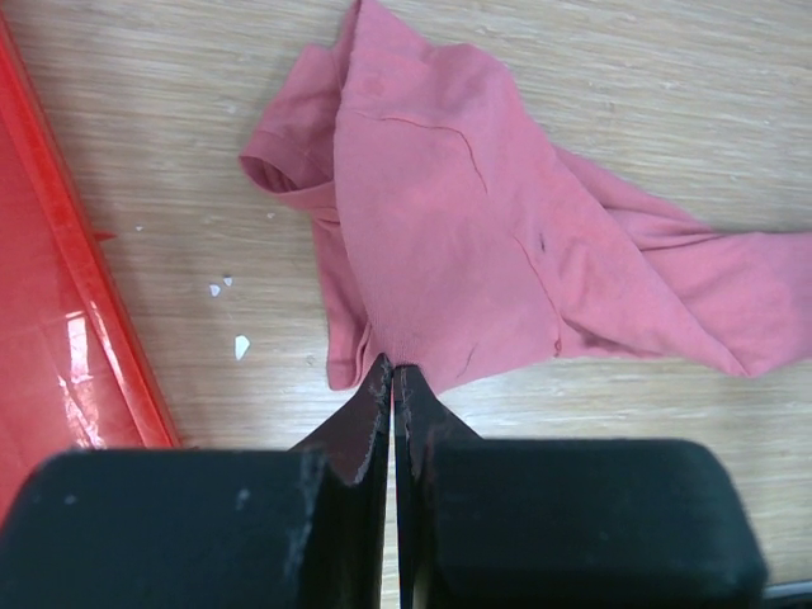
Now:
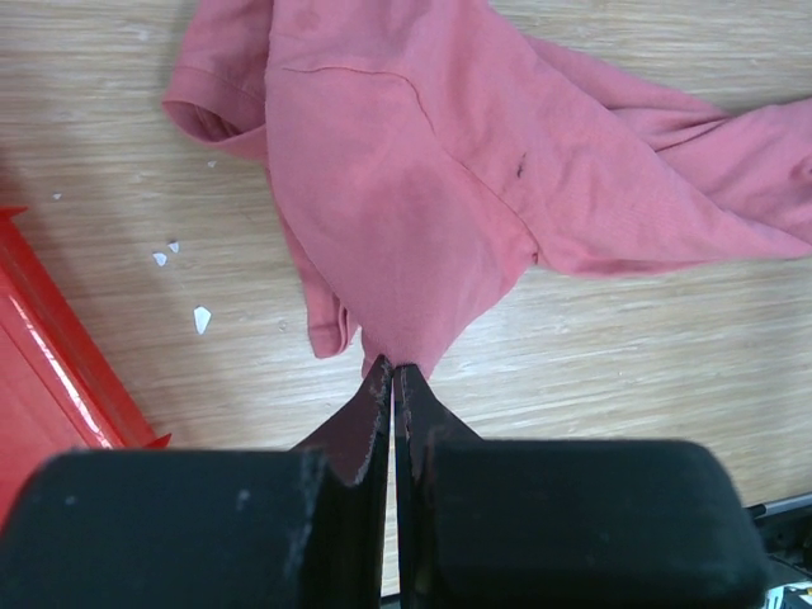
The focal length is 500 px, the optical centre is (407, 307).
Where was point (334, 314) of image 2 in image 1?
[352, 351]
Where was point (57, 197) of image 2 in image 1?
[139, 229]
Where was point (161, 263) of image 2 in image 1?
[215, 293]
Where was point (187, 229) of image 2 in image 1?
[241, 267]
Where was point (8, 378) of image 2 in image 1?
[67, 379]
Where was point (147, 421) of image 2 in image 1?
[179, 434]
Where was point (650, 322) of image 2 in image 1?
[638, 395]
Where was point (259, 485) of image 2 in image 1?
on the gripper
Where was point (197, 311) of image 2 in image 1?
[238, 339]
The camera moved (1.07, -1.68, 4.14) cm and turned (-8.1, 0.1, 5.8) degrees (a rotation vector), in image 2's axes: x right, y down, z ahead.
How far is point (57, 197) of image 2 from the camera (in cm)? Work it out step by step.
Same point in image 1: (139, 229)
Lens distortion: small
With the camera's turn undone = (139, 229) rotated by (8.1, -0.1, -5.8) degrees = (120, 183)
Parallax in x = 120 − 57 = 63 px
Pixels from centre = 120 − 407 = -287 px
Depth = (focal length × move right − pixels from centre × move ahead) ÷ parallax = (500 × 1.07 − (-287) × 4.14) ÷ 63 = (535 − (-1188.18)) ÷ 63 = 1723.18 ÷ 63 = 27.4 cm
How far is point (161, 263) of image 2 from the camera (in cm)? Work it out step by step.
Same point in image 1: (215, 293)
Lens distortion: small
With the camera's turn undone = (215, 293) rotated by (8.1, -0.1, -5.8) degrees = (208, 242)
Parallax in x = 208 − 161 = 47 px
Pixels from centre = 208 − 407 = -199 px
Depth = (focal length × move right − pixels from centre × move ahead) ÷ parallax = (500 × 1.07 − (-199) × 4.14) ÷ 47 = (535 − (-823.86)) ÷ 47 = 1358.86 ÷ 47 = 28.9 cm
